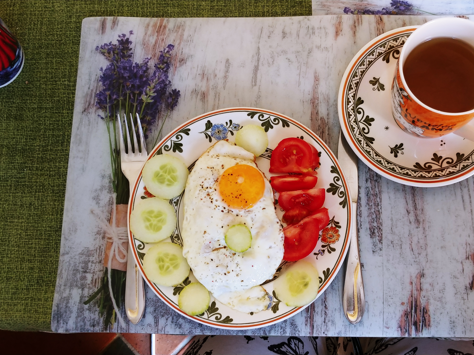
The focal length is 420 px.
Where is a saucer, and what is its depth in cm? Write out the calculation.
Position in the image: (389, 137)
Edge pixels: (345, 71), (465, 178)
Size in pixels = √((465 - 345)² + (178 - 71)²) = 161 px
True size ≈ 14.7 cm
Distance from the camera = focal length · true size / size in pixels = 420 · 14.7 / 161 = 38.3 cm
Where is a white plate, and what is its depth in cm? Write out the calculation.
Position in the image: (277, 132)
Edge pixels: (231, 109), (279, 321)
Size in pixels = √((279 - 231)² + (321 - 109)²) = 217 px
True size ≈ 20.0 cm
Distance from the camera = focal length · true size / size in pixels = 420 · 20.0 / 217 = 38.7 cm
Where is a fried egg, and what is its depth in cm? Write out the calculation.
Position in the image: (223, 209)
Edge pixels: (220, 141), (241, 310)
Size in pixels = √((241 - 220)² + (310 - 141)²) = 170 px
True size ≈ 14.8 cm
Distance from the camera = focal length · true size / size in pixels = 420 · 14.8 / 170 = 36.6 cm
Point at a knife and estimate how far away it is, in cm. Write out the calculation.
Position in the image: (353, 259)
Edge pixels: (341, 132), (355, 323)
Size in pixels = √((355 - 341)² + (323 - 132)²) = 192 px
True size ≈ 18.0 cm
Distance from the camera = focal length · true size / size in pixels = 420 · 18.0 / 192 = 39.4 cm
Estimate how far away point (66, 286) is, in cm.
41.1
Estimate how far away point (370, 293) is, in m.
0.404
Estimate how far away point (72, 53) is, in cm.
47.5
